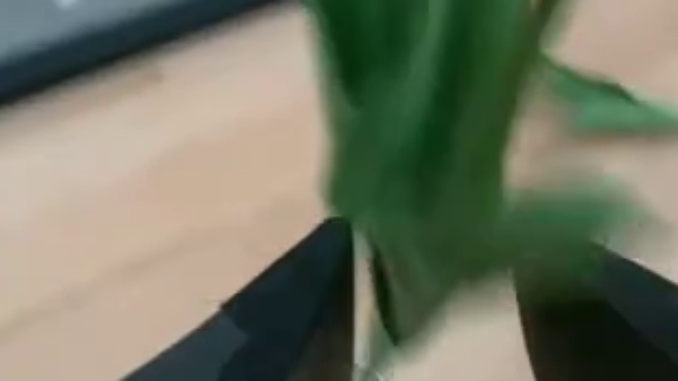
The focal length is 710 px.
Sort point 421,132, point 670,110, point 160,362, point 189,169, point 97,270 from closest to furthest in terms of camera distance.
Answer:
point 160,362
point 421,132
point 97,270
point 189,169
point 670,110

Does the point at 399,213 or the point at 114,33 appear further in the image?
the point at 114,33

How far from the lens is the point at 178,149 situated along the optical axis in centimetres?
38.6

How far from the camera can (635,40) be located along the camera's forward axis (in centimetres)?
47.9

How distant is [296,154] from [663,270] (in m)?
0.213

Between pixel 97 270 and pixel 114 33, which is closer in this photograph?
pixel 97 270

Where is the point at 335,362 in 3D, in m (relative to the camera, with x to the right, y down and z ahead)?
(0.000, 0.022, 0.092)

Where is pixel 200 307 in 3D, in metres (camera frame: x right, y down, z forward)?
(-0.066, 0.055, 0.344)

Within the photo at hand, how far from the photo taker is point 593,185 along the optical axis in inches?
16.17

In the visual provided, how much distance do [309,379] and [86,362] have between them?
27.9 cm

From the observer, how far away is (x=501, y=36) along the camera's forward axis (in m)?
0.088

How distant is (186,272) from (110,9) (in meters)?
1.388

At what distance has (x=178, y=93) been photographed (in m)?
0.406

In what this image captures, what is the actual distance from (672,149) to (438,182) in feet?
1.274

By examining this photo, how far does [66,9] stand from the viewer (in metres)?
1.574

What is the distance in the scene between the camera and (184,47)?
1.386 feet

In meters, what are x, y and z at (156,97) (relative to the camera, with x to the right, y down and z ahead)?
(-0.103, -0.053, 0.402)

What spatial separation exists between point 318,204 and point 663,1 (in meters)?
0.317

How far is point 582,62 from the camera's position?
1.514ft

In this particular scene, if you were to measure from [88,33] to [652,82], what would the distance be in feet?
1.171

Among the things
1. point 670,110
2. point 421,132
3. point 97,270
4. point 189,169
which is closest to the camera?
point 421,132

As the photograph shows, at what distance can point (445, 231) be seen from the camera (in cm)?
9.8

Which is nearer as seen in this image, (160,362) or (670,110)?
(160,362)
